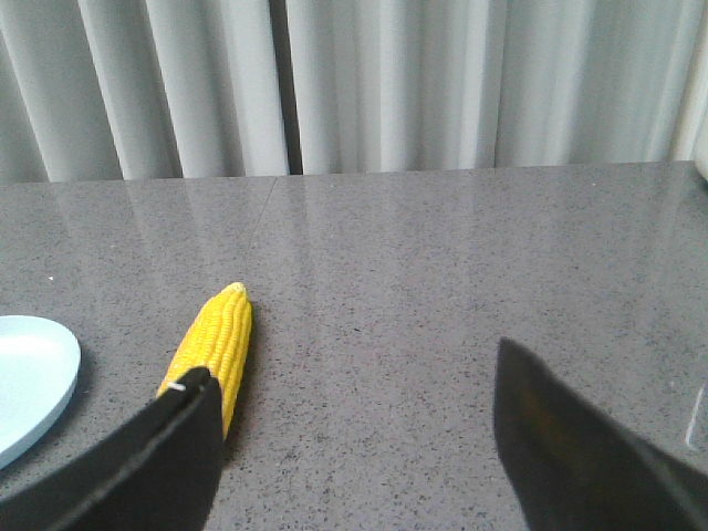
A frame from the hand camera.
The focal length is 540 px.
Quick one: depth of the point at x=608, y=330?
~0.447 m
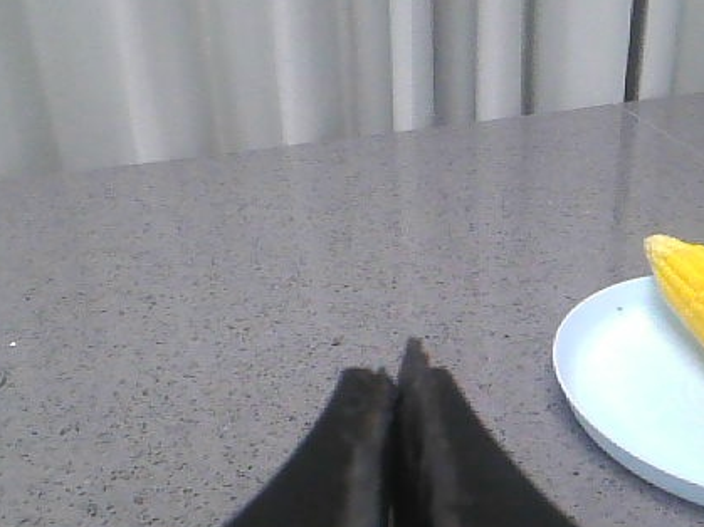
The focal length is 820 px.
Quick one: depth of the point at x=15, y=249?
~0.610 m
